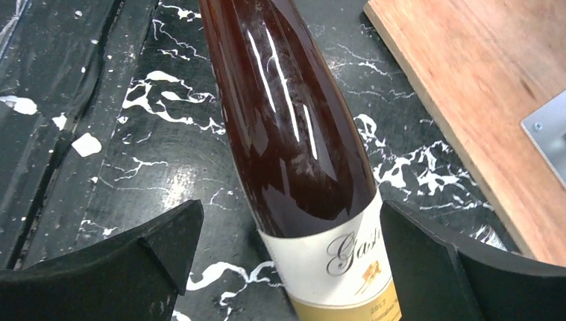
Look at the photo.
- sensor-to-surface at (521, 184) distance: 11.0 inches.
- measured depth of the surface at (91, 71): 11.0 inches.
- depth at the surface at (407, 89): 11.9 inches.
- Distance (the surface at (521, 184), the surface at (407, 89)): 5.2 inches.
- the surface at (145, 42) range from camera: 11.2 inches.
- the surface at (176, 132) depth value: 10.7 inches.
